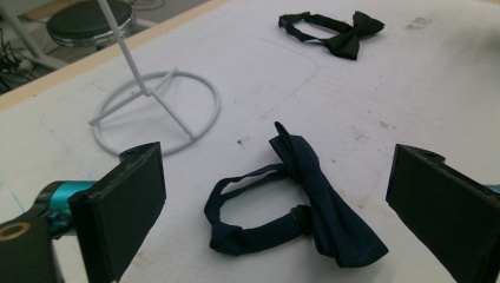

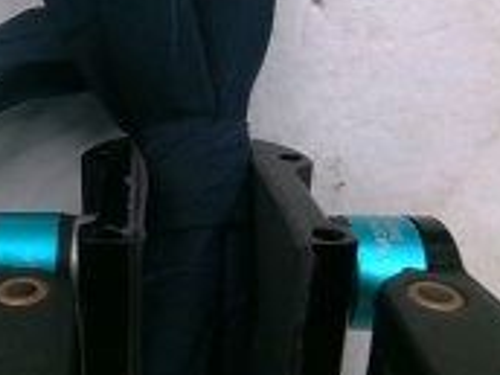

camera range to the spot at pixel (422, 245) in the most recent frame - 8 centimetres
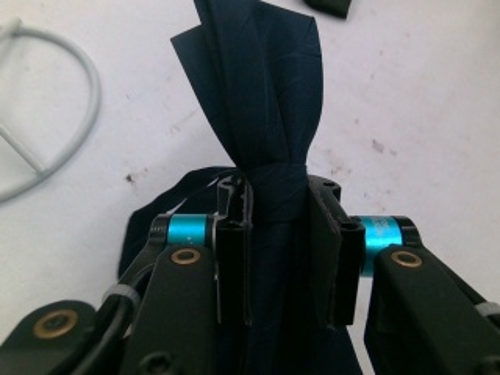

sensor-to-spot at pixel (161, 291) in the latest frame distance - 5 centimetres
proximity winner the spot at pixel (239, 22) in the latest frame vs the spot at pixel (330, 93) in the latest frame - The spot at pixel (239, 22) in the latest frame
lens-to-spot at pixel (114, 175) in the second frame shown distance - 8 centimetres
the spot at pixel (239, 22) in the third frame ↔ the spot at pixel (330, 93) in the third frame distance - 16 centimetres
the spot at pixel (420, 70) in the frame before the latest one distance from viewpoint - 12 centimetres
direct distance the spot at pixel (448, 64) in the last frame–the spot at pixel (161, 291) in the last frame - 27 centimetres
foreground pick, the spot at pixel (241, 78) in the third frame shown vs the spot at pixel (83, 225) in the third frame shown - The spot at pixel (241, 78) in the third frame shown
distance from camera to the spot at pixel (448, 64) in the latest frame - 24 centimetres
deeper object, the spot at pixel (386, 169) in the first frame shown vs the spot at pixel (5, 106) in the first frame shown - The spot at pixel (5, 106) in the first frame shown
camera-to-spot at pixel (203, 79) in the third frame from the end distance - 31 centimetres
